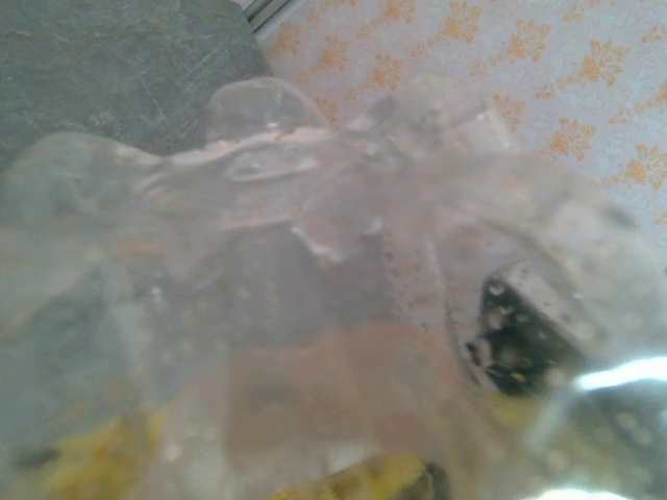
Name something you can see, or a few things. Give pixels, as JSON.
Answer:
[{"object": "crushed bottle", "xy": [314, 261]}]

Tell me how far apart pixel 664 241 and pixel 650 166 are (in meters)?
0.094

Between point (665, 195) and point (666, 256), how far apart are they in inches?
2.97

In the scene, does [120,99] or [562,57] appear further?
[562,57]

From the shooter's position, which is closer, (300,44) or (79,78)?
(79,78)

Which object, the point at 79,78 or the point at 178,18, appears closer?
the point at 79,78

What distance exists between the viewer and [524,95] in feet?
1.778

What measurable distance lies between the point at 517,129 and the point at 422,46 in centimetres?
18.3

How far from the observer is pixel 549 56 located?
0.519 m

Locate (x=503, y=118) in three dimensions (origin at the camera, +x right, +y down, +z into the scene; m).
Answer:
(0.241, -0.182, 0.560)

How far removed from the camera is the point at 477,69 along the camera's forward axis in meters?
0.563

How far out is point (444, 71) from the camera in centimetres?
58.5

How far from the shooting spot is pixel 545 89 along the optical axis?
0.529 meters

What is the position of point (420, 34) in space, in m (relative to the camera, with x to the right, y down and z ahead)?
(0.134, -0.314, 0.591)

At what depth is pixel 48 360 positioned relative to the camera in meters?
0.194

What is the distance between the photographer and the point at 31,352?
193 millimetres

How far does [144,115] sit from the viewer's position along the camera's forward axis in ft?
1.388

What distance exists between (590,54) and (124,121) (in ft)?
1.782
